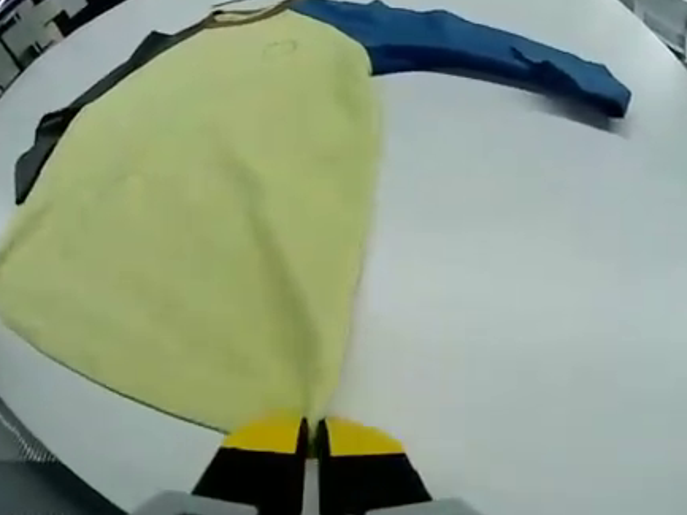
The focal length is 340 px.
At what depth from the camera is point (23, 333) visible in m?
0.157

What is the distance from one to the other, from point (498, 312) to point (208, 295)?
13.2 cm

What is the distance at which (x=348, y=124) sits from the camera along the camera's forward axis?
0.622ft

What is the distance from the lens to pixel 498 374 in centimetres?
11.8

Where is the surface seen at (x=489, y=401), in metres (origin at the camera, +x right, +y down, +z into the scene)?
(0.058, 0.055, 0.113)

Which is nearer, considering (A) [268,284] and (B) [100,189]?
(A) [268,284]

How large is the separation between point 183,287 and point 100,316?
61 mm

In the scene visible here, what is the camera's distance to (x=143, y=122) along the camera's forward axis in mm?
237

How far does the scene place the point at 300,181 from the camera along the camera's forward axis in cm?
17.3

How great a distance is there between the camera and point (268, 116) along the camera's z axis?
20.5 centimetres

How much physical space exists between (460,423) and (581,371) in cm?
5.9

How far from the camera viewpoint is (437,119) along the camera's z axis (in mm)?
187

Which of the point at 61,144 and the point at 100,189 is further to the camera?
the point at 61,144

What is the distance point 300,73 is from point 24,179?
35.0 cm

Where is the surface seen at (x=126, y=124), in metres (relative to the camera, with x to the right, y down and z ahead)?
(-0.198, -0.127, 0.244)

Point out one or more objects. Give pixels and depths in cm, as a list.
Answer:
- blue sleeve [478, 54]: 20.2 cm

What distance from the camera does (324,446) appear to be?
90 mm

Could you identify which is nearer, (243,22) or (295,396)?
(295,396)
